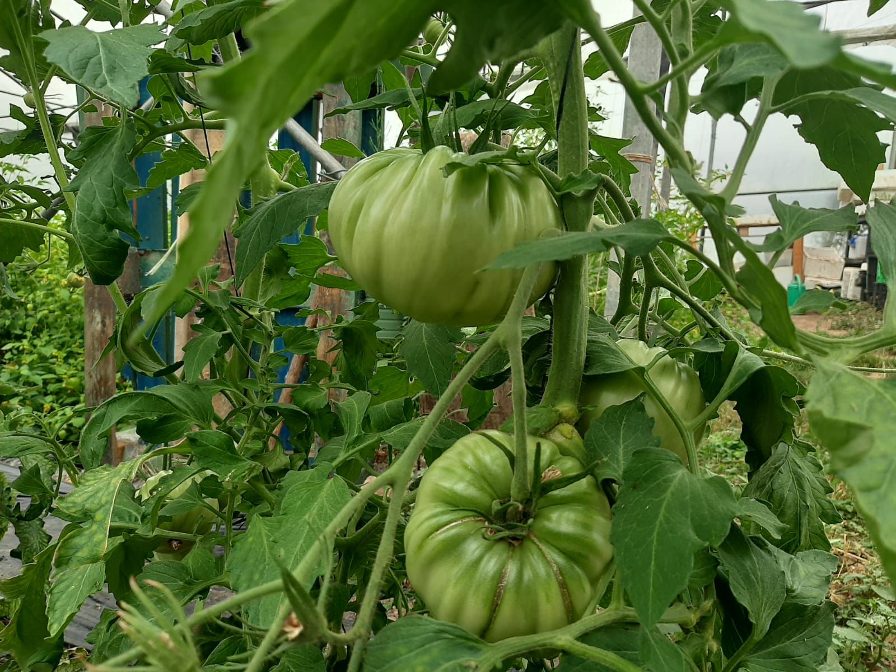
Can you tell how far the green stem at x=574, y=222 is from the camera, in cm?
The green stem at x=574, y=222 sits about 44.5 centimeters away.
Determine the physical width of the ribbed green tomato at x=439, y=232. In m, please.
0.102 meters
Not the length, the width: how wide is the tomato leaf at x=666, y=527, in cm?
Looks like 4.5 centimeters.
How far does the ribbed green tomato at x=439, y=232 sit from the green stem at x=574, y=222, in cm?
~7.2 centimeters
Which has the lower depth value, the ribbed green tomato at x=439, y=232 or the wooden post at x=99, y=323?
The ribbed green tomato is the nearer one.
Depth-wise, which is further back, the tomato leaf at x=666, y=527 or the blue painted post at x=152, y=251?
The more distant is the blue painted post.
